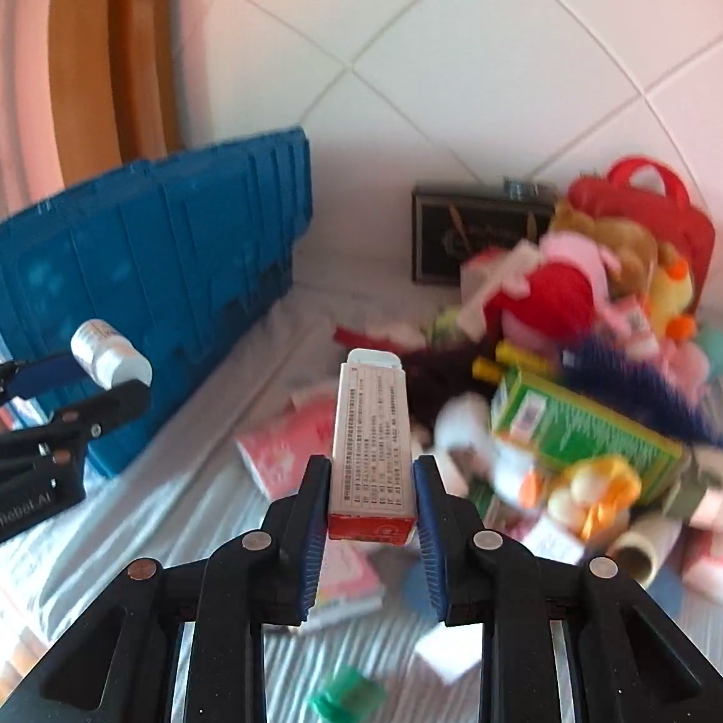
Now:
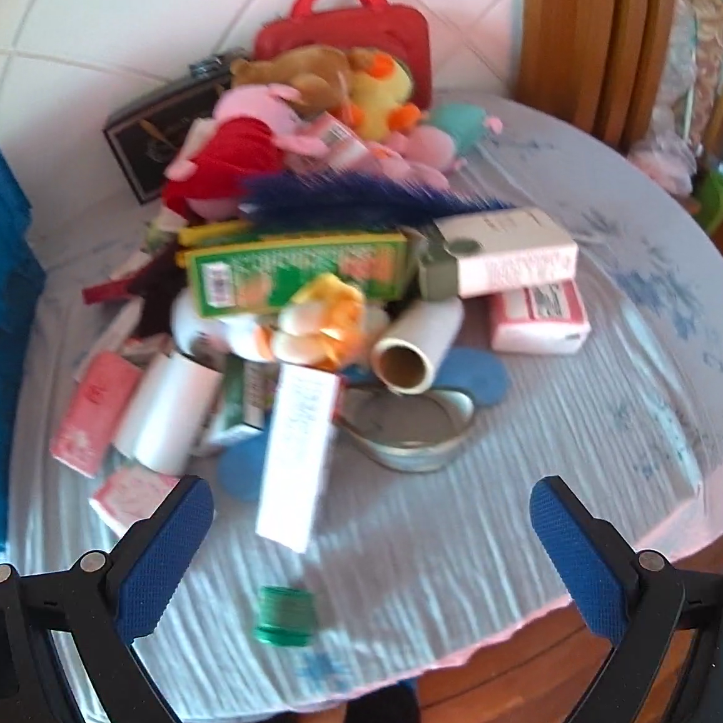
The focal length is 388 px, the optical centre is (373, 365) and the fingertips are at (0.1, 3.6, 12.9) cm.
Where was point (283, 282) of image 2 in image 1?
[577, 444]
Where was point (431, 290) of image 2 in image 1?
[673, 508]
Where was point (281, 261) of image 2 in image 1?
[588, 427]
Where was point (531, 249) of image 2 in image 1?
out of view
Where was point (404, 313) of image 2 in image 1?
[642, 518]
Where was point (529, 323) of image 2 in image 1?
[722, 565]
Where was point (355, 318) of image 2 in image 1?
[619, 507]
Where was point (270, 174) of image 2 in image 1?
[588, 333]
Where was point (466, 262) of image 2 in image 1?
[710, 494]
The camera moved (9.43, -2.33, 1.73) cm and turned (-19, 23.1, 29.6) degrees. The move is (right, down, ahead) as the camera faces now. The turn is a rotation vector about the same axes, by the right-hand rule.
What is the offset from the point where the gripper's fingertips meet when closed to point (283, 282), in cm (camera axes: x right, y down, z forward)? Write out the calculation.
Match in image 1: (577, 444)
Lens distortion: too large to triangulate
Estimated depth ≈ 26.6 cm
Right of the camera ≈ -6.5 cm
Down from the camera ≈ -5.9 cm
Offset = (right, down, depth) − fingertips = (-6.5, -5.9, 26.6) − (0.1, 3.6, 12.9) = (-6.6, -9.5, 13.7) cm
Between the fingers? no
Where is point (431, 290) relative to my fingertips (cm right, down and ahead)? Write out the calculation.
Match in image 1: (673, 508)
Lens distortion: too large to triangulate
Estimated depth ≈ 30.0 cm
Right of the camera = (x − centre x) × depth ÷ focal length = (431 − 373) × 30.0 ÷ 388 = 4.5 cm
Down from the camera = (y − centre y) × depth ÷ focal length = (290 − 365) × 30.0 ÷ 388 = -5.8 cm
Offset = (right, down, depth) − fingertips = (4.5, -5.8, 30.0) − (0.1, 3.6, 12.9) = (4.4, -9.4, 17.1) cm
Between the fingers? no
